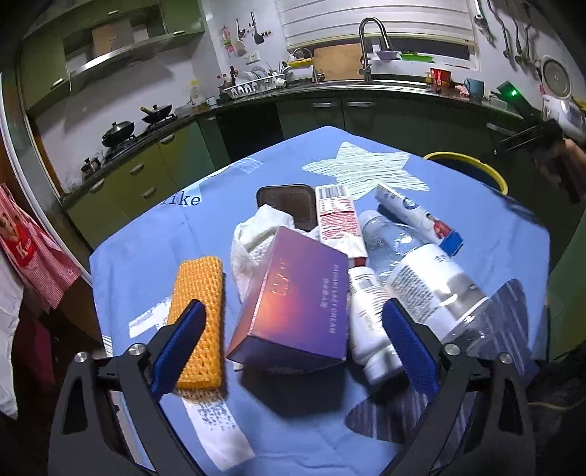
### camera to point column 266, row 345 longer than camera to point column 132, row 204?
[a] Yes
[b] No
b

### Range to point column 179, row 73?
[a] 162.3 cm
[b] 51.8 cm
[c] 29.3 cm
[d] 91.7 cm
a

### Please report the distance between the lens and point column 199, row 404.
[a] 25.8 cm
[b] 7.9 cm
[c] 14.3 cm
[d] 4.4 cm
c

